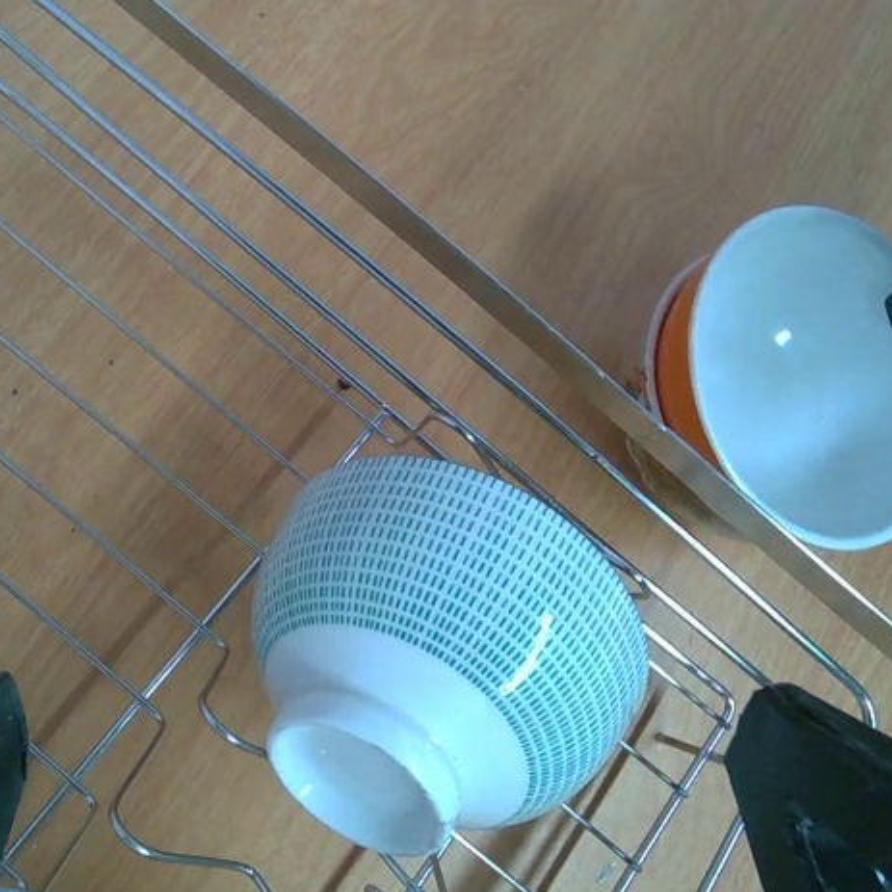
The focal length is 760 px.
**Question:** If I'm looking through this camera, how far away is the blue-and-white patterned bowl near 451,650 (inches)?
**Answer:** About 6.5in from the camera.

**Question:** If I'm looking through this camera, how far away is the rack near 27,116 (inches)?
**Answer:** About 11.9in from the camera.

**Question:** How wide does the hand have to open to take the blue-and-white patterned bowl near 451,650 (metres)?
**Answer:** Approximately 0.093m.

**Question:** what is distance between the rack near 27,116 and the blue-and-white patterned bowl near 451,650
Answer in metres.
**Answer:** Best guess: 0.274m.

